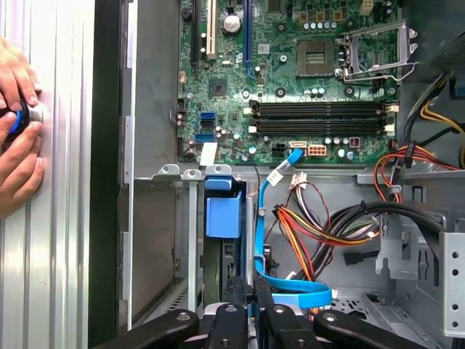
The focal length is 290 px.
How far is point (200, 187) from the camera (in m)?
0.200
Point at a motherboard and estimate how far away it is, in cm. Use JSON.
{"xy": [269, 89], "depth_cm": 32.6}
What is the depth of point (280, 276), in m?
0.333
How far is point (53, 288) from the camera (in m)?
0.380
